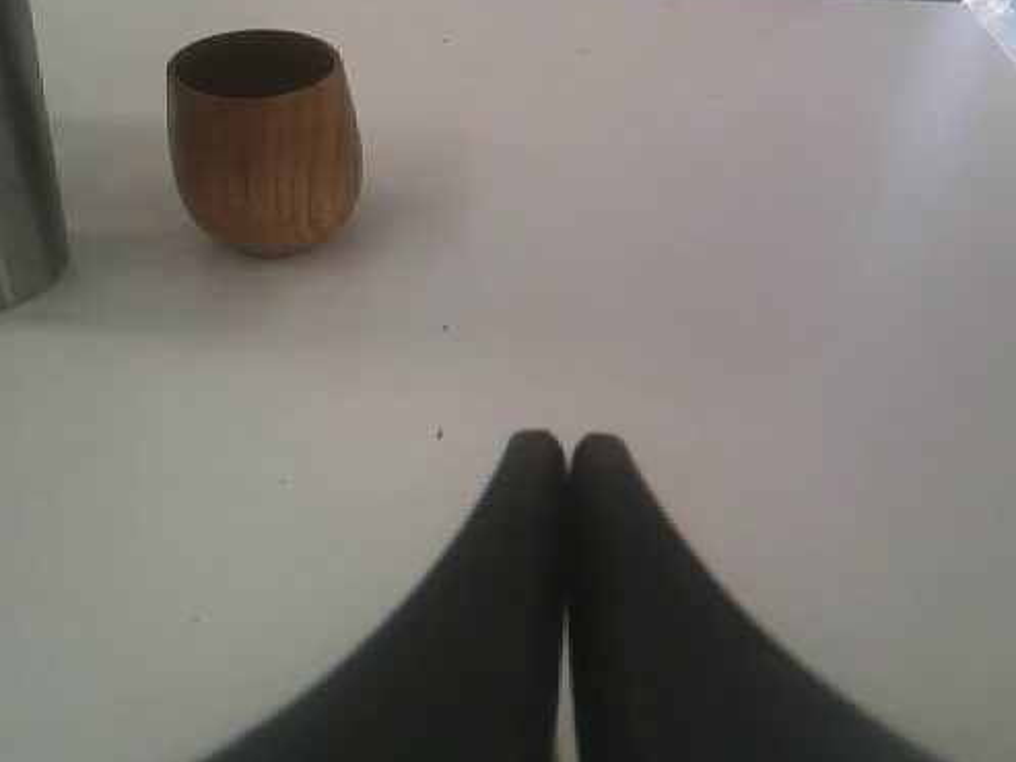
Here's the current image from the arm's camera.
Q: Of the two sideways gaps around the wooden cup, is the gap to the left border the smaller one?
A: yes
Q: To tow the wooden cup further from the centre of the photo, which side of it should the rope be tied to, left or right?
A: left
